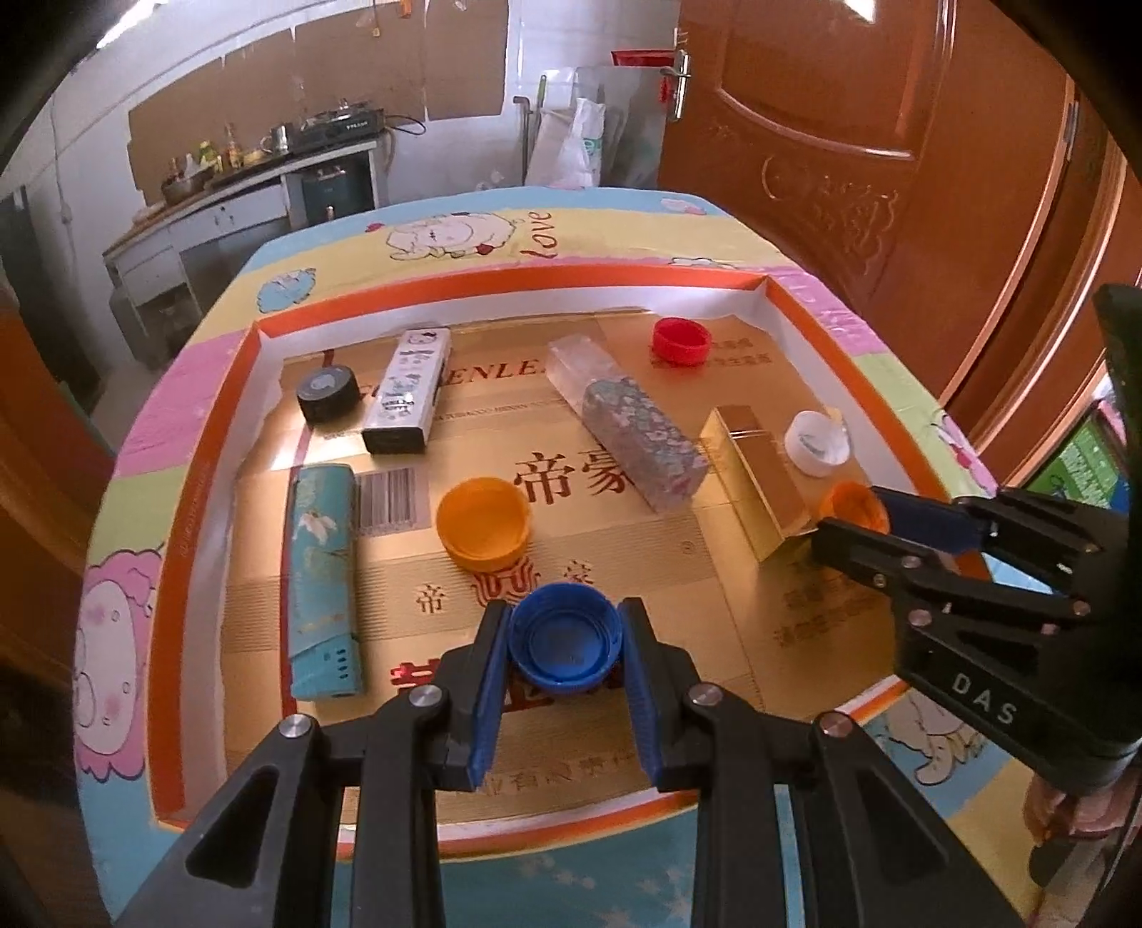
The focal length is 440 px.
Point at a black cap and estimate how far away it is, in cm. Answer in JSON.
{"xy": [330, 393], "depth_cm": 16.8}
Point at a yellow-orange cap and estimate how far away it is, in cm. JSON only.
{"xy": [480, 523], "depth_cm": 13.8}
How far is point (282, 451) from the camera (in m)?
0.161
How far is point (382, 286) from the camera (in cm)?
18.9
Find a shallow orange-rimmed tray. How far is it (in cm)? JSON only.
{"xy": [200, 514], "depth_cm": 12.2}
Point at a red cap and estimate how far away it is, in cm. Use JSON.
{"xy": [681, 340], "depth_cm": 21.8}
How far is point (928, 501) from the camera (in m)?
0.129
